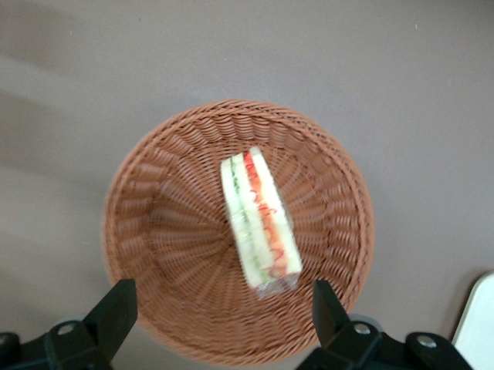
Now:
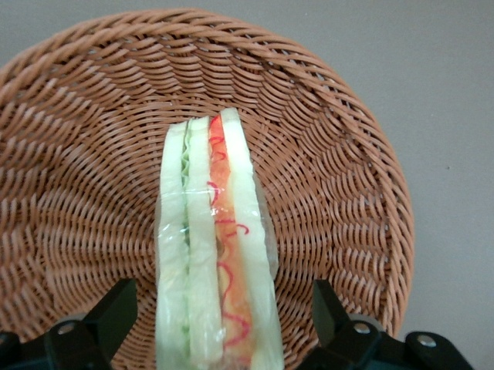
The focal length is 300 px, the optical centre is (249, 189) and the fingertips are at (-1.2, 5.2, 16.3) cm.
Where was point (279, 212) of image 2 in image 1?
[291, 201]
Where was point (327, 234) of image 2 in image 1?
[324, 211]
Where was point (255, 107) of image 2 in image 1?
[268, 141]
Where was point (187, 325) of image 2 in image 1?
[254, 256]
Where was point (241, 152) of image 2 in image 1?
[265, 171]
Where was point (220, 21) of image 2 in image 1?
[243, 103]
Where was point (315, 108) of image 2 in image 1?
[302, 139]
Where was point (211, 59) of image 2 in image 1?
[239, 122]
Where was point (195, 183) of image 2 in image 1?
[243, 191]
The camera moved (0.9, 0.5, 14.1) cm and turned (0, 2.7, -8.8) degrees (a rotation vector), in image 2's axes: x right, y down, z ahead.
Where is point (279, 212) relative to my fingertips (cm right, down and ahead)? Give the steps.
Same point in image 1: (291, 201)
Lens distortion: small
Corrected for the turn = (291, 201) rotated by (0, -2.7, 8.8) degrees = (274, 206)
Shift in y = 206 - 212 = -6 px, too small to triangulate
Estimated depth: about 21.6 cm
Right of the camera = (x - centre x) * depth / focal length = (279 - 249) * 21.6 / 300 = 2.2 cm
Down from the camera = (y - centre y) * depth / focal length = (212 - 189) * 21.6 / 300 = 1.7 cm
Offset = (right, down, depth) - fingertips = (2.2, 1.7, 21.6) - (-1.2, 5.2, 16.3) = (3.4, -3.5, 5.3) cm
If I closed now, would that point be between the fingertips? no
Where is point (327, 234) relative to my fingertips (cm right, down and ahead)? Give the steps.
Same point in image 1: (324, 211)
Lens distortion: small
Corrected for the turn = (324, 211) rotated by (0, -2.7, 8.8) degrees = (305, 221)
Shift in x = 305 - 327 = -22 px
Pixels from centre = 305 - 249 = 56 px
Depth = (focal length * move right - pixels from centre * move ahead) / shift = (300 * 0.9 - 56 * 14.1) / (-22) = (270 - 789.6) / (-22) = -519.6 / (-22) = 23.6 cm
Right of the camera = (x - centre x) * depth / focal length = (327 - 249) * 23.6 / 300 = 6.1 cm
Down from the camera = (y - centre y) * depth / focal length = (234 - 189) * 23.6 / 300 = 3.5 cm
Offset = (right, down, depth) - fingertips = (6.1, 3.5, 23.6) - (-1.2, 5.2, 16.3) = (7.3, -1.7, 7.3) cm
If I closed now, would that point be between the fingertips? no
